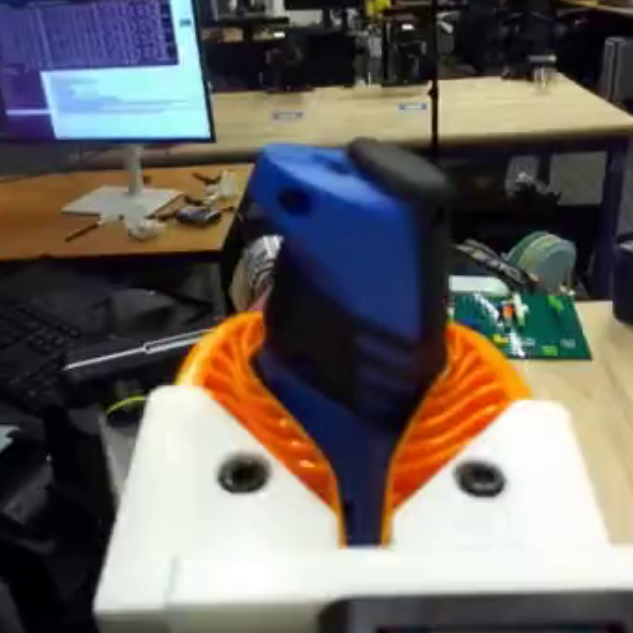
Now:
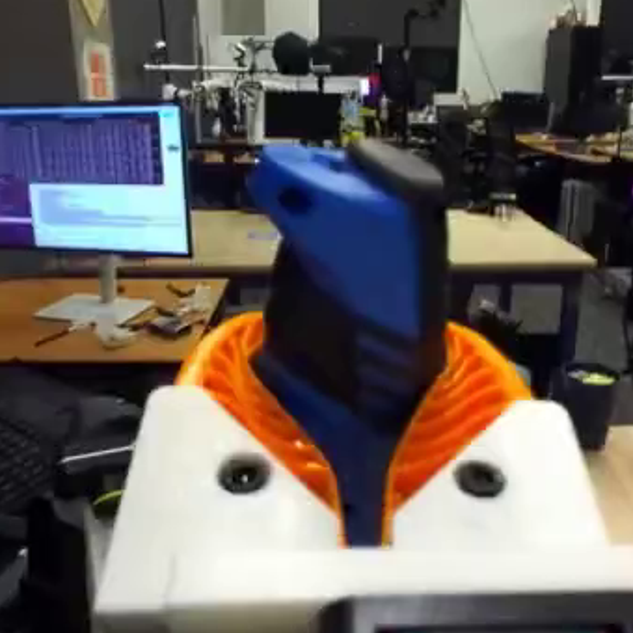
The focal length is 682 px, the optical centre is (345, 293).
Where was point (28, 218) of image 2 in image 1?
[45, 109]
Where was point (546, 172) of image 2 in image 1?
[587, 30]
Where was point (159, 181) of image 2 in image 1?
[173, 60]
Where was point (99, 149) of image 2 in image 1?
[109, 30]
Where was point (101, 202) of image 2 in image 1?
[116, 87]
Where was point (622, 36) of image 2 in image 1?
out of view
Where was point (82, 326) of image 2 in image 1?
[111, 219]
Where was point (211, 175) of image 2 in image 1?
[230, 53]
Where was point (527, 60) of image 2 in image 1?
out of view
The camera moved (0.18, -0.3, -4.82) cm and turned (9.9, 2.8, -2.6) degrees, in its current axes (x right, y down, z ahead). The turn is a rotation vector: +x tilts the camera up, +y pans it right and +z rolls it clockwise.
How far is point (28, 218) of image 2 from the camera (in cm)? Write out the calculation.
Match in image 1: (45, 109)
Lens distortion: small
Without the rotation = (45, 109) rotated by (-9.9, -2.8, 2.6) degrees = (21, 214)
Shift in x = 21 − 28 = -7 px, too small to triangulate
Estimated depth ≈ 173.8 cm
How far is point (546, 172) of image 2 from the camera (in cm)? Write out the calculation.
Match in image 1: (587, 30)
Lens distortion: small
Without the rotation = (587, 30) rotated by (-9.9, -2.8, 2.6) degrees = (548, 171)
Shift in x = 548 − 546 = 2 px, too small to triangulate
Estimated depth ≈ 565.1 cm
